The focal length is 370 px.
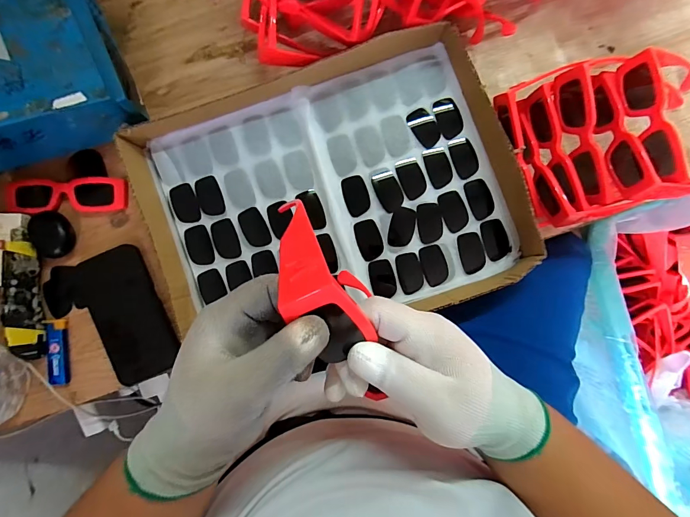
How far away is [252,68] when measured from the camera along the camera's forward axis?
47.4 centimetres

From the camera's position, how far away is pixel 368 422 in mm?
327

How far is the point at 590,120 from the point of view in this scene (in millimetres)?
383

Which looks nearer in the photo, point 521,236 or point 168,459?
point 168,459

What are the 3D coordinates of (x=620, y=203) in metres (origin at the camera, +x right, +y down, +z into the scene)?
(0.308, -0.061, 0.409)

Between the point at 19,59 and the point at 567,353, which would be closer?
the point at 19,59

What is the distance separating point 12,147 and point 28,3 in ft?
0.484

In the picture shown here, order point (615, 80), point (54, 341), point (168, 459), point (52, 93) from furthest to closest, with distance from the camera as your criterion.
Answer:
point (54, 341)
point (615, 80)
point (52, 93)
point (168, 459)

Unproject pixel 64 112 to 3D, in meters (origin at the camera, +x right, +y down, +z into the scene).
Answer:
(-0.292, -0.153, 0.381)

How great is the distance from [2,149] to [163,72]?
203 millimetres

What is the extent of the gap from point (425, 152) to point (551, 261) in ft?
0.674

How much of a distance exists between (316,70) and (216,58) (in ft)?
0.514

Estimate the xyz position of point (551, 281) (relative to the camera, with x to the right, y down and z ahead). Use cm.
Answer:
(25.5, 2.8, 45.1)

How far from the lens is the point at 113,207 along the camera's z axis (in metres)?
0.466

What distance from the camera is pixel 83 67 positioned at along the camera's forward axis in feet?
1.240

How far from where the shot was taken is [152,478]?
206 millimetres

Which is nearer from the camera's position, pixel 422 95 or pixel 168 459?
pixel 168 459

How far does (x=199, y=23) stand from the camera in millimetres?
477

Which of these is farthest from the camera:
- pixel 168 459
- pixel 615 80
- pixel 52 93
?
pixel 615 80

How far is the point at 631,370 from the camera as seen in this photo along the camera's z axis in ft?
1.630

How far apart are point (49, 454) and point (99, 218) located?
0.436 metres

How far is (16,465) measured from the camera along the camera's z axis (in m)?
0.550

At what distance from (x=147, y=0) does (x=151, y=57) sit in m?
0.075
